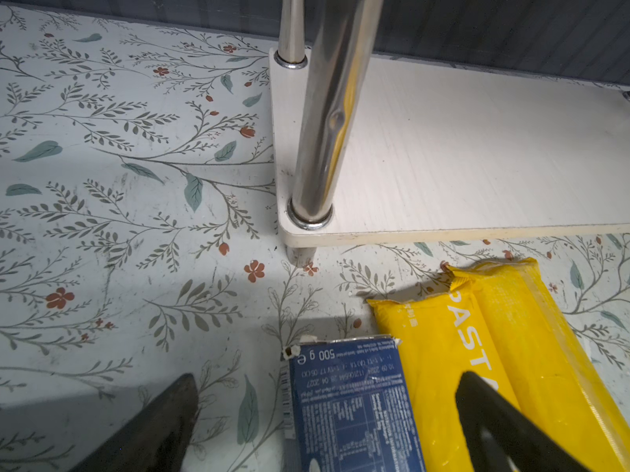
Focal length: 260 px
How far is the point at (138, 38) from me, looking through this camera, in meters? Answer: 0.330 m
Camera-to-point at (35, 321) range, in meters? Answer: 0.179 m
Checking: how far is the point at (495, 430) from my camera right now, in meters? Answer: 0.072 m
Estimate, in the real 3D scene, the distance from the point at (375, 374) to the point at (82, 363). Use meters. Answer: 0.182 m
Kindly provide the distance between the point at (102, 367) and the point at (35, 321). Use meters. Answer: 0.054 m
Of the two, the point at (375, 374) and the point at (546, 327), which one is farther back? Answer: the point at (546, 327)
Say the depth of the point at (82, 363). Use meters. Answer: 0.172 m
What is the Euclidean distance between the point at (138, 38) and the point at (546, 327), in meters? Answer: 0.505 m
